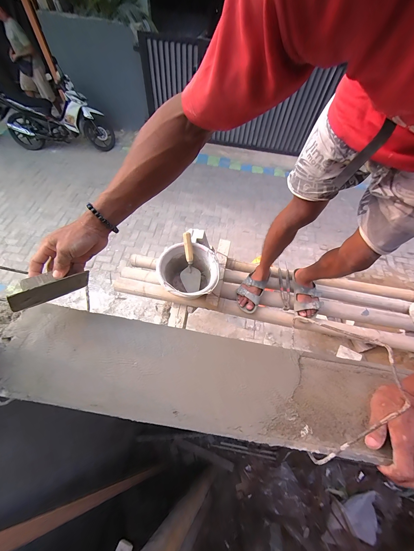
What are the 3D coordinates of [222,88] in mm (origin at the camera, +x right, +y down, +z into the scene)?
(18, -218, 256)

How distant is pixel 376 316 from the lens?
0.981 metres

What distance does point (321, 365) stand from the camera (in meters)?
0.399

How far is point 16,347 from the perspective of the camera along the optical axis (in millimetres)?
371

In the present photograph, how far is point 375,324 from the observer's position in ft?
3.276

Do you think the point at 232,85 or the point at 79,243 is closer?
the point at 232,85

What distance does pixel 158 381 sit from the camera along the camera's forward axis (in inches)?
14.26

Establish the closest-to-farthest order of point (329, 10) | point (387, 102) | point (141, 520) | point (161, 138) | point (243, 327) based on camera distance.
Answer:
1. point (329, 10)
2. point (387, 102)
3. point (161, 138)
4. point (141, 520)
5. point (243, 327)

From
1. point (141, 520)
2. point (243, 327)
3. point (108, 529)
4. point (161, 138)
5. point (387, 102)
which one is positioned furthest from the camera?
point (243, 327)

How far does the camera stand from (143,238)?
8.966 feet

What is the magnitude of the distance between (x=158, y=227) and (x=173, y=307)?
6.658 ft

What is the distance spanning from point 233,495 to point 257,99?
200.2cm

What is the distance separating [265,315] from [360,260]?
0.452m

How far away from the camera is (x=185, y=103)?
0.303m

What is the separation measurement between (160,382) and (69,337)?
0.179 metres

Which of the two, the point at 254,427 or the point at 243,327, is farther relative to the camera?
the point at 243,327

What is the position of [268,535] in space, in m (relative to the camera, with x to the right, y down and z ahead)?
(0.299, 1.263, 1.068)

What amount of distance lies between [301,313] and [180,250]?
0.577 metres

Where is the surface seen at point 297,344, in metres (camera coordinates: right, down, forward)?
(0.952, 0.727, 2.304)

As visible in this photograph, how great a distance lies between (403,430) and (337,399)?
85mm

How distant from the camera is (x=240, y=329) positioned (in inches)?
94.50

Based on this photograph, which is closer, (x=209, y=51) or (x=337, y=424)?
(x=209, y=51)

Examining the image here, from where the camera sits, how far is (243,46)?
21.7 centimetres
